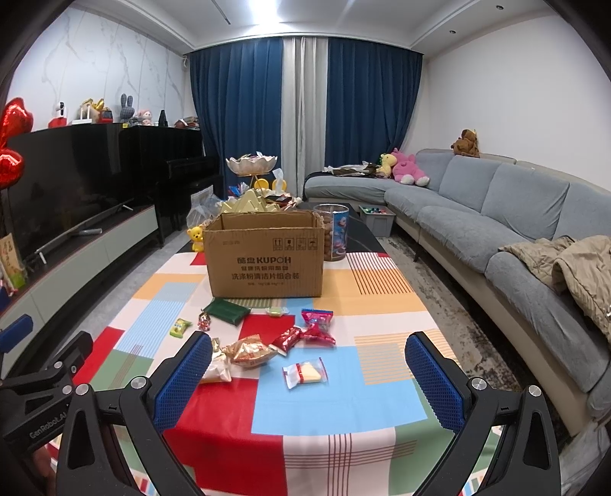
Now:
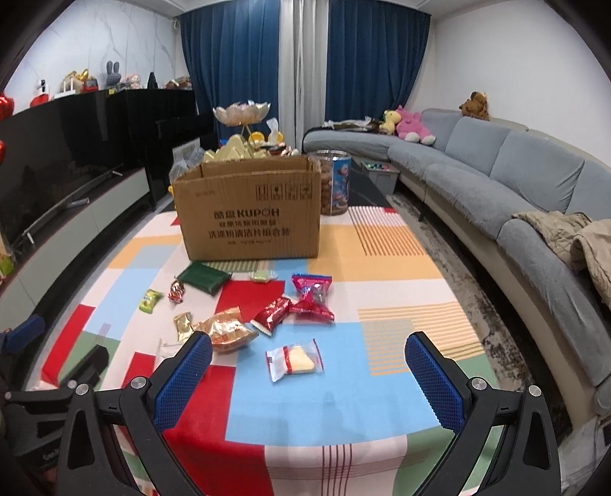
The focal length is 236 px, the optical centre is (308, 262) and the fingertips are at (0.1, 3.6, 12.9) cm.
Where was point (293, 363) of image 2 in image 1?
[304, 375]
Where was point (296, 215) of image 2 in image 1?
[305, 262]
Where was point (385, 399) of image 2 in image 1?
[377, 401]
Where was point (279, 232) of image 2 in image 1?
[290, 276]
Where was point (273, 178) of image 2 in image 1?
[287, 233]
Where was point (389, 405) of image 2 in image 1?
[381, 406]
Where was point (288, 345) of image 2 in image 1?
[300, 362]
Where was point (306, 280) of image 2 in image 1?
[312, 314]
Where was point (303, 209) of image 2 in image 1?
[310, 257]
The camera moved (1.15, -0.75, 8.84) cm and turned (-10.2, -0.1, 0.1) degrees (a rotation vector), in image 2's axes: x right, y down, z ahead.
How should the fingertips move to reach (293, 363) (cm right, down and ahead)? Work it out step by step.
In image 1: (304, 375)
Lens distortion: too large to triangulate
Estimated depth ≈ 23.6 cm
Right of the camera ≈ -1.6 cm
Down from the camera ≈ 10.8 cm
Offset = (right, down, depth) − fingertips = (-1.6, 10.8, 23.6) − (0.1, 3.6, 12.9) = (-1.7, 7.2, 10.7) cm
Is that point where the fingertips would close? no
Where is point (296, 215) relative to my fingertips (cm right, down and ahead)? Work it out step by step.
In image 1: (305, 262)
Lens distortion: small
Without the rotation = (305, 262) rotated by (10.2, 0.1, -0.1) degrees = (305, 220)
Shift in x = 305 − 296 = 9 px, too small to triangulate
Estimated depth ≈ 35.2 cm
Right of the camera = (x − centre x) × depth / focal length = (296 − 308) × 35.2 / 236 = -1.8 cm
Down from the camera = (y − centre y) × depth / focal length = (215 − 262) × 35.2 / 236 = -7.0 cm
Offset = (right, down, depth) − fingertips = (-1.8, -7.0, 35.2) − (0.1, 3.6, 12.9) = (-1.9, -10.6, 22.3) cm
Is that point where the fingertips would close? no
